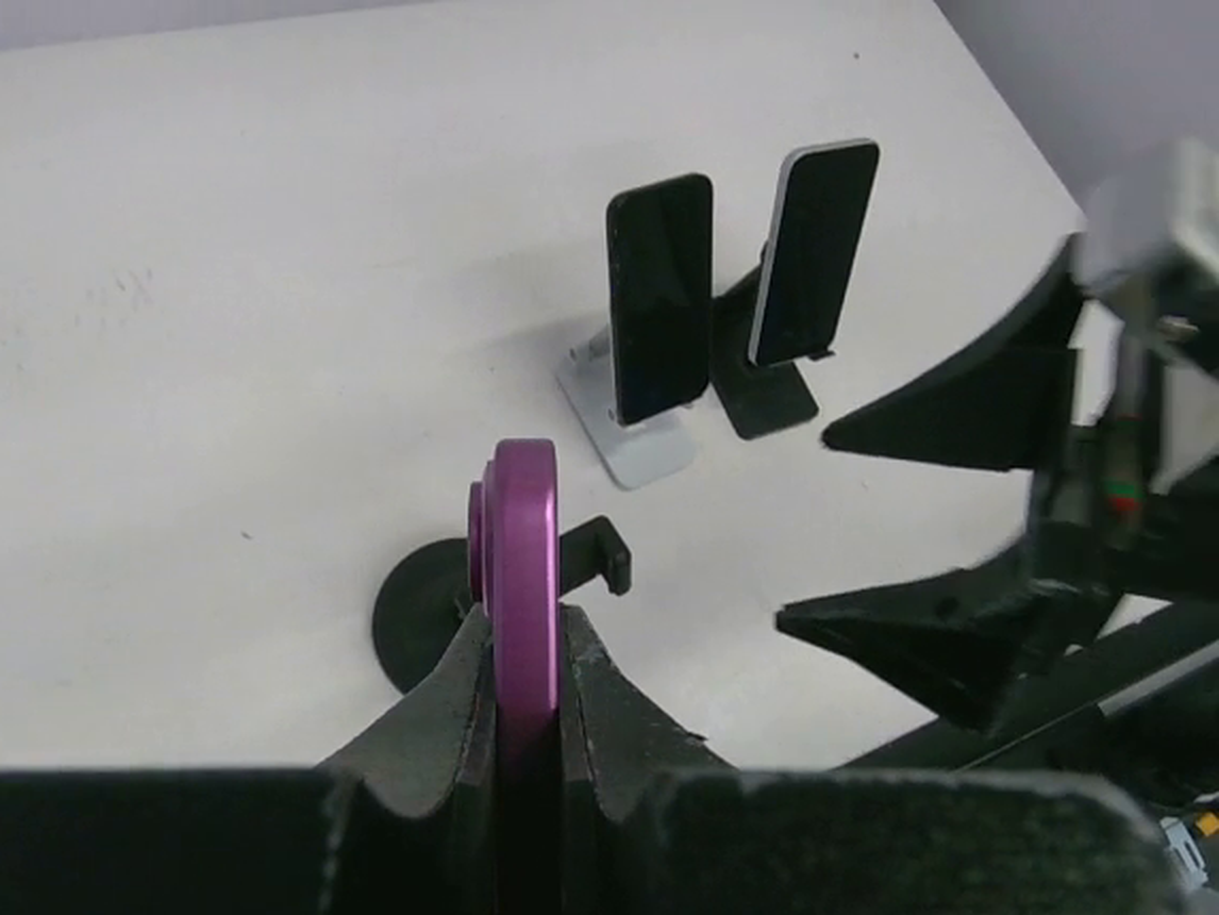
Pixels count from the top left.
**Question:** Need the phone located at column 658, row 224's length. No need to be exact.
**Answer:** 0.14m

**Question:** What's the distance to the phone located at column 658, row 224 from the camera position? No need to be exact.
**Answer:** 0.48m

